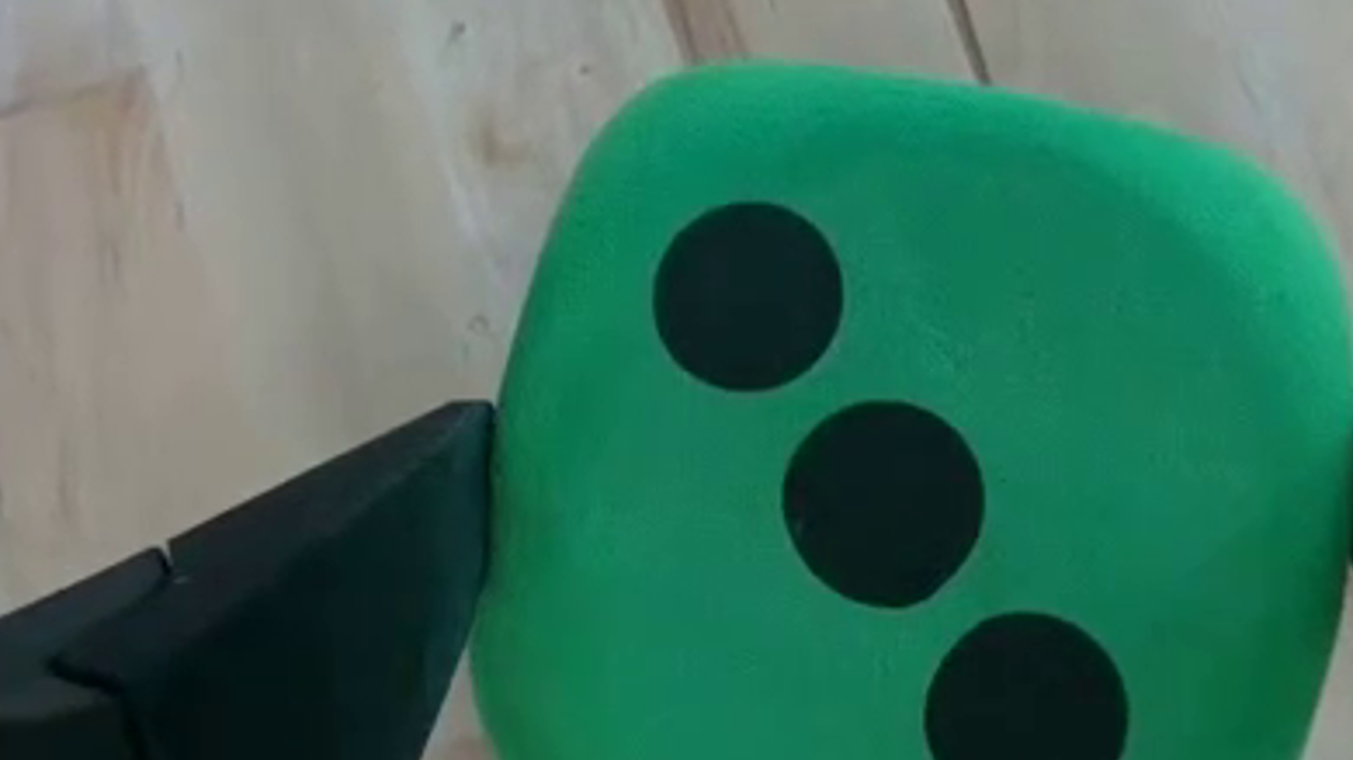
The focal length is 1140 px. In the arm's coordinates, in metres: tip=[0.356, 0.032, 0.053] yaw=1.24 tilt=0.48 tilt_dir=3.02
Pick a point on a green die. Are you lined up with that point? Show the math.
Green die: pixel (910, 484)
Where the gripper would land: (943, 460)
Gap right in the image ≈ -0.003 m
Gap up in the image ≈ -0.002 m
Image right, in the arm's axes = (cos(yaw), sin(yaw)) = (cos(1.24), sin(1.24)) = (0.325, 0.946)
Image up, in the arm's axes = (-sin(yaw), cos(yaw)) = (-0.946, 0.325)
Move = gap right × image right + gap up × image up = -0.003 × (0.325, 0.946) + (-0.002) × (-0.946, 0.325) = (0.001, -0.003) m
Goal = tip + move = (0.356, 0.032) + (0.001, -0.003) = (0.357, 0.029) m
Length of the move = √(0.001² + (-0.003)²) = 0.003 m
Lined up (within 0.02 m)? 0.003 < 0.02, so yes
